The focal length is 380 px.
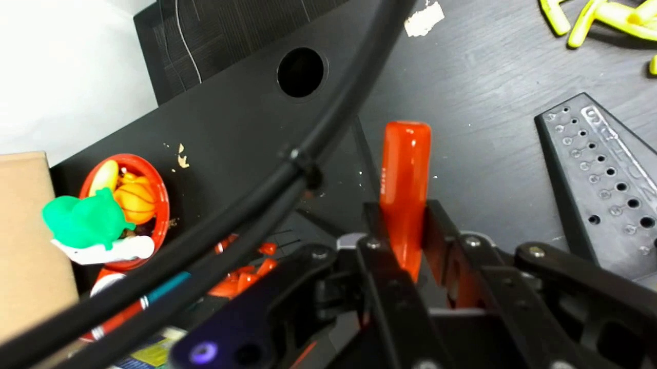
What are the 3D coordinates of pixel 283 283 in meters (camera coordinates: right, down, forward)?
(-0.013, 0.027, 0.105)

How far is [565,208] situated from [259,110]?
0.42m

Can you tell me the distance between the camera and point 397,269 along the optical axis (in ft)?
0.34

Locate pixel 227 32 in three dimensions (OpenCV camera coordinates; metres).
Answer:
(-0.405, -0.595, 1.464)

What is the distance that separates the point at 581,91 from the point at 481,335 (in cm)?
44.2

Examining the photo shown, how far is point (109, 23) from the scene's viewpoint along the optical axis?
1.32 meters

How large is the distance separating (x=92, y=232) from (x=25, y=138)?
66.4 centimetres

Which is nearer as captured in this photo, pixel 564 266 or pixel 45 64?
pixel 564 266

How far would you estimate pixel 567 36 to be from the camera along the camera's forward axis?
43.2cm

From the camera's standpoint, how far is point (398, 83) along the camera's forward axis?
49.3 centimetres

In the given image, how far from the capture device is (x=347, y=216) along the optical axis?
0.51m

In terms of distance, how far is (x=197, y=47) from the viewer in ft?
4.95

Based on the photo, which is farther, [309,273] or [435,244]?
[435,244]

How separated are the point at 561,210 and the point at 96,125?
126.4cm

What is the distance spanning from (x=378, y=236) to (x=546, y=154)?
380 millimetres

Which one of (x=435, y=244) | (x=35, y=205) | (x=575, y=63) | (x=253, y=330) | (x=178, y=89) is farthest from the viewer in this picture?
(x=178, y=89)

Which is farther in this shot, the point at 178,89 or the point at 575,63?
the point at 178,89

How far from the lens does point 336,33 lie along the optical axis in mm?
523

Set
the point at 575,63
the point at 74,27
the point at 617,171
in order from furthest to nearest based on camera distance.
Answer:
1. the point at 74,27
2. the point at 575,63
3. the point at 617,171

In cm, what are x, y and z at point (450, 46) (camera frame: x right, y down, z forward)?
(15.0, -17.5, 47.3)

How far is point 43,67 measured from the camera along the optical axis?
1.04m

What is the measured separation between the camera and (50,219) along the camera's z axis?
514mm

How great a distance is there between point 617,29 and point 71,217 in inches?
27.06
